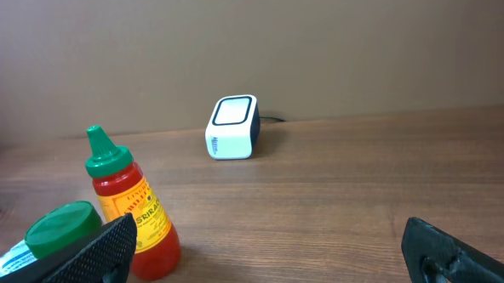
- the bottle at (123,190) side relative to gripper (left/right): Left
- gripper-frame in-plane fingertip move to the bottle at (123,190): Left 0.140 meters and down 0.091 meters
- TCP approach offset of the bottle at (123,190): 0.142 meters
